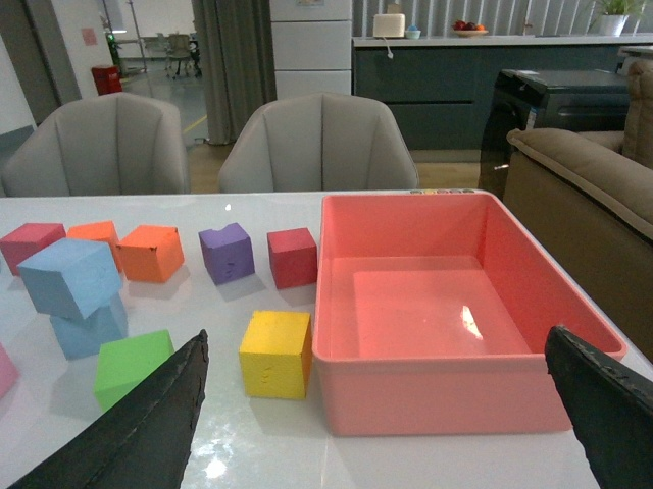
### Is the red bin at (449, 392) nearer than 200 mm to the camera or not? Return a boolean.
false

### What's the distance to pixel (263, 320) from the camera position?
approximately 414 mm

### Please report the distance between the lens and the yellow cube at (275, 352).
approximately 376 mm

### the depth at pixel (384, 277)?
approximately 589 mm

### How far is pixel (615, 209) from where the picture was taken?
approximately 1065 mm

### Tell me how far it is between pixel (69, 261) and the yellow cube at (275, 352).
approximately 226 mm

